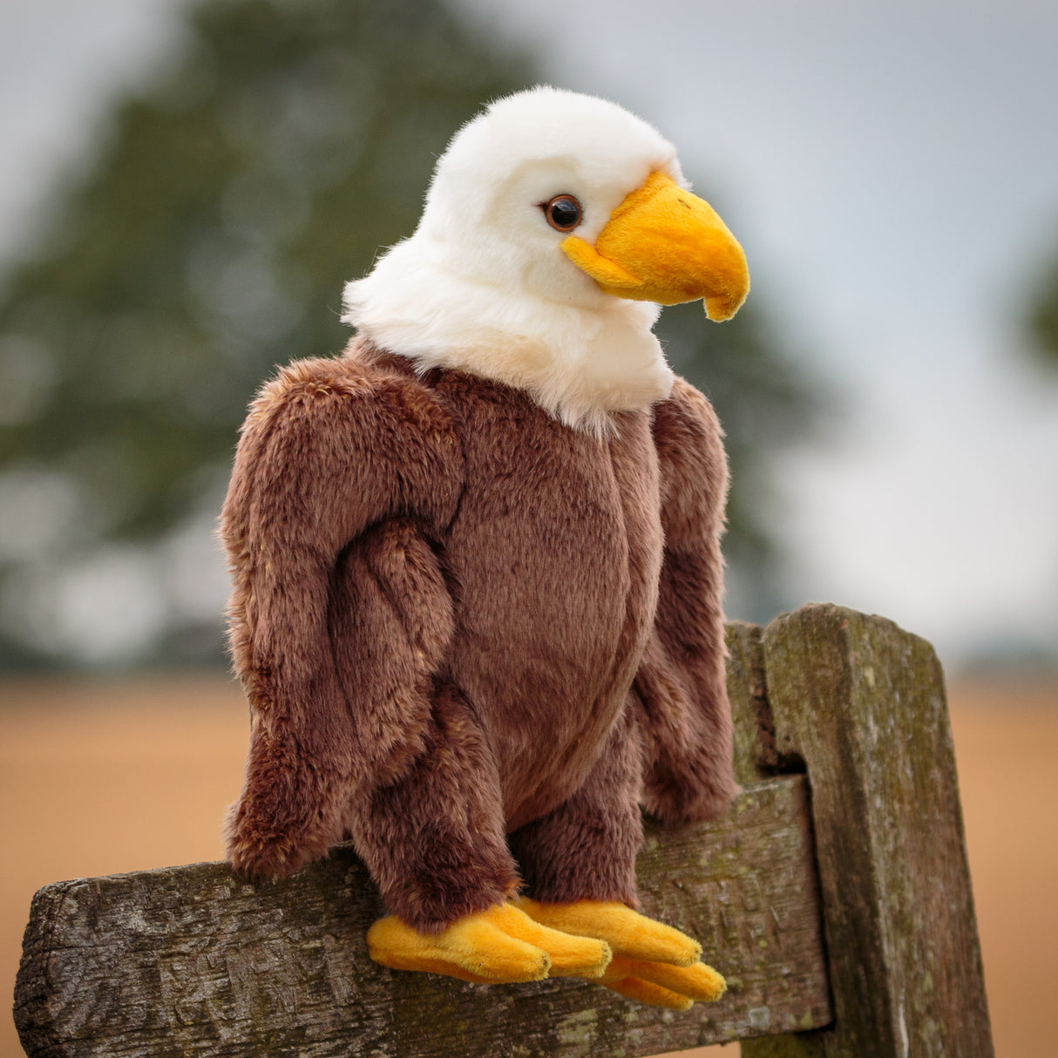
Q: distance between the eagle plush toy seen at (495, 564) and the surface at (415, 720)? Round it. Reply in plain English.
Best guess: 0.06 metres.

How far from the camera would you say the eagle plush toy is? Round it. Reply in plain English.
0.60 metres or so.

Determine whether the surface at (577, 399) is positioned at a distance of less than 0.9 metres from the camera. Reply YES or NO.
YES.

Calculate the distance from the surface at (460, 417) to the surface at (615, 188). Round it. Reply in plain English.
It's about 0.09 metres.

Report the depth value at the surface at (460, 417). Round it. Reply in plain English.
Looks like 0.61 metres.

